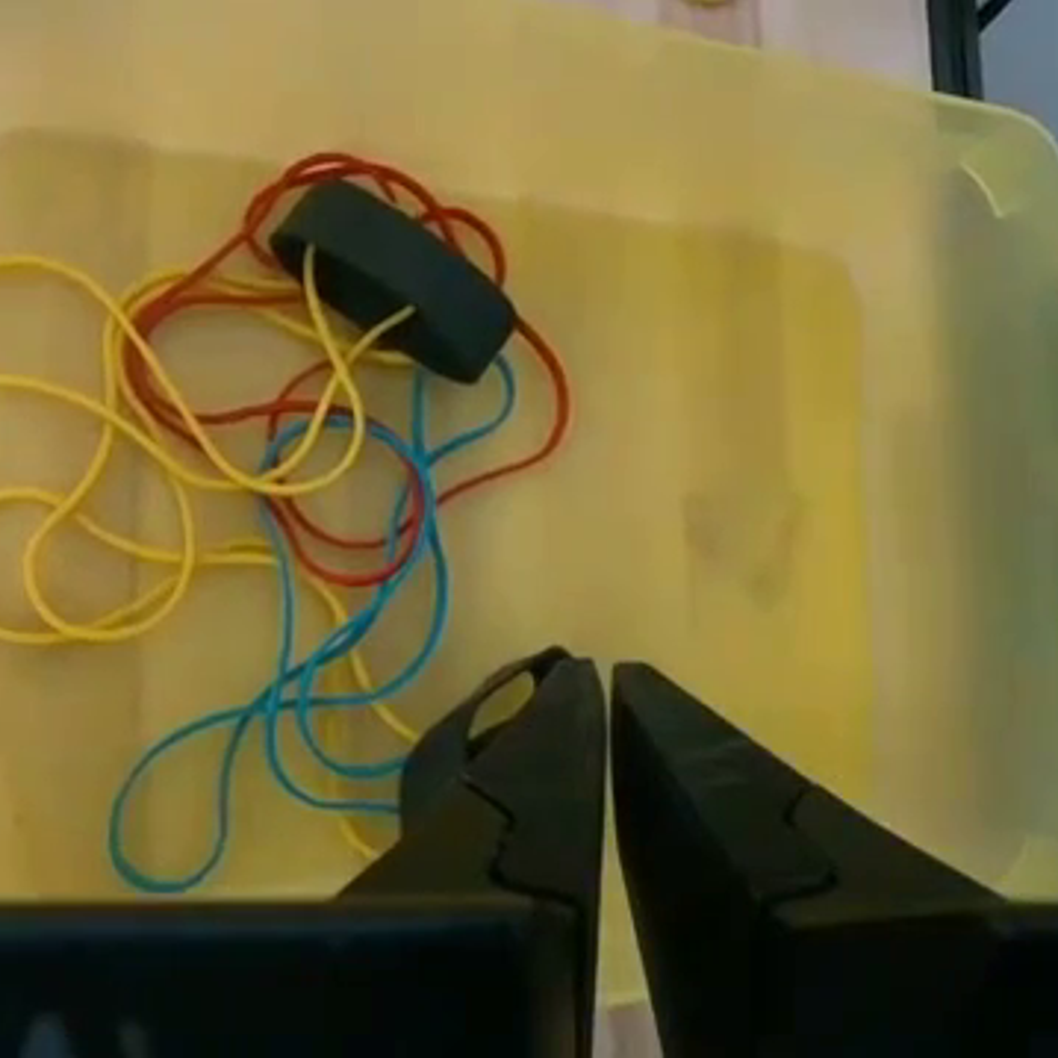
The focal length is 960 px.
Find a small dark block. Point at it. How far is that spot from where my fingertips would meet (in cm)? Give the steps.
Where the fingertips would meet: at (609, 706), depth ≈ 11.0 cm
Small dark block: at (390, 275), depth ≈ 20.9 cm
Forward = object depth − fingertip depth = 20.9 − 11.0 = 9.9 cm
Right of the fingertips ≈ -3.9 cm
Down from the fingertips ≈ -7.7 cm
Straight-line distance = √(forward² + right² + down²) = √(9.9² + (-3.9)² + (-7.7)²) = 13.1 cm
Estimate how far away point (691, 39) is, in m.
0.268
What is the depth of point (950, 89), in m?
0.307
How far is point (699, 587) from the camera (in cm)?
25.9
